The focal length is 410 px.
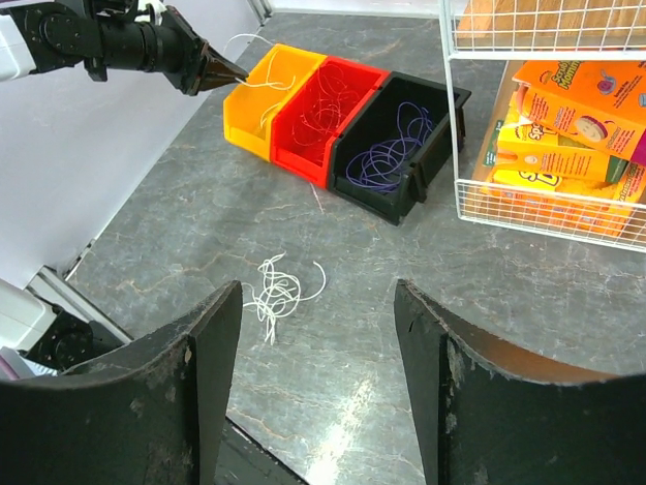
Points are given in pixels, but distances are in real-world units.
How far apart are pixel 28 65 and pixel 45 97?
1.133ft

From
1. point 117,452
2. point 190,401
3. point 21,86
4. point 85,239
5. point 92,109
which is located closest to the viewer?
point 117,452

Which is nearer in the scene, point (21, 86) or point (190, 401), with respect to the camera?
point (190, 401)

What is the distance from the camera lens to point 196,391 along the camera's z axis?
93 mm

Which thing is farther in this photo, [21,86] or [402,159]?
[21,86]

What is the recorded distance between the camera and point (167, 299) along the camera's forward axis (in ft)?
1.982

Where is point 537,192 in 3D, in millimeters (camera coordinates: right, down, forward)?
(213, -49, 398)

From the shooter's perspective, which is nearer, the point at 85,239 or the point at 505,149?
the point at 505,149

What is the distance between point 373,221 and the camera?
540 mm

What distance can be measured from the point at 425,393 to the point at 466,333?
0.076 feet

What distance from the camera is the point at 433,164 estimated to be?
0.513 meters

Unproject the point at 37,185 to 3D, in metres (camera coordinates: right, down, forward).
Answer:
(-0.499, -0.100, 0.699)

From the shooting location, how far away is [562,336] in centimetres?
40.0

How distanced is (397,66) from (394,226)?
306 millimetres

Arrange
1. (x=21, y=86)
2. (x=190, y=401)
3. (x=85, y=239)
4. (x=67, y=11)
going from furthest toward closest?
(x=85, y=239) → (x=21, y=86) → (x=67, y=11) → (x=190, y=401)

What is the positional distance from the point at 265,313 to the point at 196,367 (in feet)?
1.463

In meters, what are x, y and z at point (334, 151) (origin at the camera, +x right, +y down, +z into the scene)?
(0.015, -0.118, 0.525)

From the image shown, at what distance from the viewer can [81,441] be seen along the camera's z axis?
2.11 inches

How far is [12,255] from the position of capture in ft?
2.312

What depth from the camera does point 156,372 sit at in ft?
0.238

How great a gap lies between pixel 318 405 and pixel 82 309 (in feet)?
1.465

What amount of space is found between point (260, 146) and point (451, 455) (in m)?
0.584

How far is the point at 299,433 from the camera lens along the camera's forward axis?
44.5 centimetres
